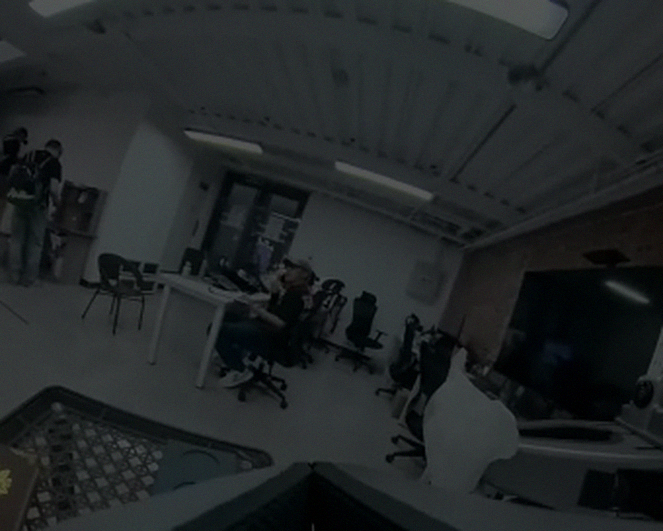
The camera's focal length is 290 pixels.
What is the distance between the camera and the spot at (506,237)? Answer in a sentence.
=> It's 11.8 ft away.
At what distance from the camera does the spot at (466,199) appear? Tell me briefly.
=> 12.2 ft from the camera.
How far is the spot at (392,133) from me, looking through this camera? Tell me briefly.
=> Approximately 10.8 ft.
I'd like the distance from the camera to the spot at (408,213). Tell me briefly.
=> 15.8 ft or so.
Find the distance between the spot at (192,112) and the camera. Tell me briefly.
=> 13.4 ft from the camera.
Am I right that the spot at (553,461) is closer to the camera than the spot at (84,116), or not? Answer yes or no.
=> yes
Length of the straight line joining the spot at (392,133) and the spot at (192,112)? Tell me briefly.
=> Estimated: 9.9 ft.
